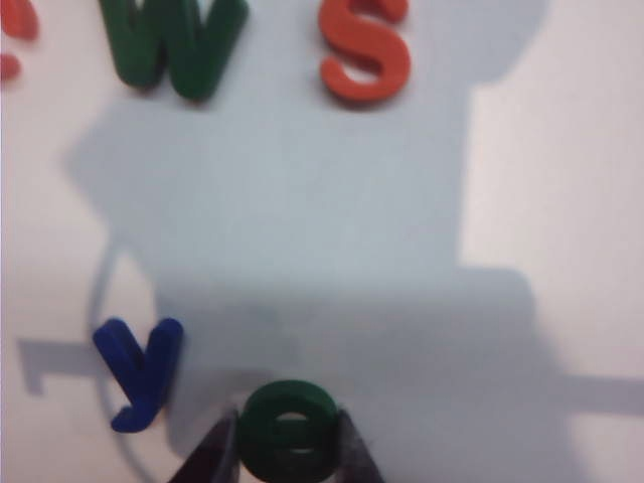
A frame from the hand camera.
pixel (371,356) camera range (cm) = 12.1
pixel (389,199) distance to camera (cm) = 11.0
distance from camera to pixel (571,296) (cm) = 11.2
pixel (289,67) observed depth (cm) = 10.4
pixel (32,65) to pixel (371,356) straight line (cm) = 11.0
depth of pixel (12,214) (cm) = 12.0
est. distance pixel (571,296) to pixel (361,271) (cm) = 5.1
